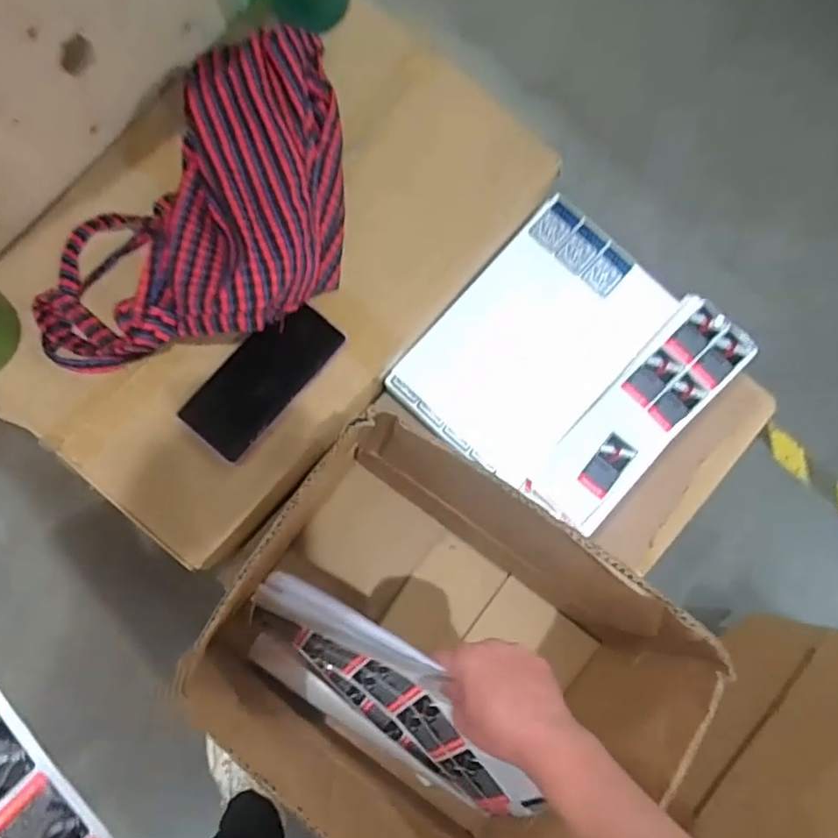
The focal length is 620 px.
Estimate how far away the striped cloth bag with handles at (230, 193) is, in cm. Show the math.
Endpoints: (248, 34), (248, 336)
Physical size ≈ 27.3 cm
Size in the image = 336 - 34 = 302 px
Depth = focal length · physical size / size in the image = 620 · 27.3 / 302 = 56.0 cm
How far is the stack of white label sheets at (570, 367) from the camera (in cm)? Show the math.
Endpoints: (647, 271), (474, 461)
Physical size ≈ 27.2 cm
Size in the image = √((647 - 474)² + (461 - 271)²) = 257 px
Depth = focal length · physical size / size in the image = 620 · 27.2 / 257 = 65.6 cm
